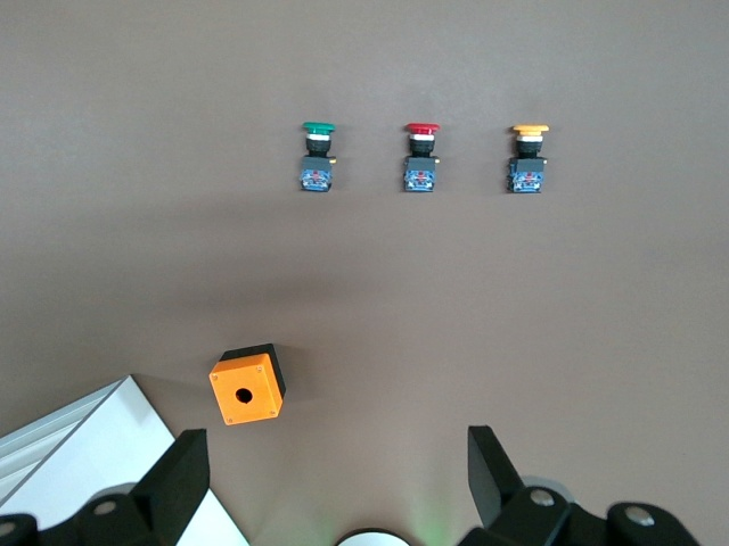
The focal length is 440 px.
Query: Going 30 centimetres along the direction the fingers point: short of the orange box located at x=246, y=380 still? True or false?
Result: true
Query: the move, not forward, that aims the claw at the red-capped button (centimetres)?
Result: right: 7.0 centimetres, then up: 18.6 centimetres
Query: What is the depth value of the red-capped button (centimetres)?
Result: 50.0 centimetres
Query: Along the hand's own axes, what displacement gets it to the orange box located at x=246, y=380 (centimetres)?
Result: left: 13.7 centimetres, then down: 11.8 centimetres, then forward: 38.1 centimetres
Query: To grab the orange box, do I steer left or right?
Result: left
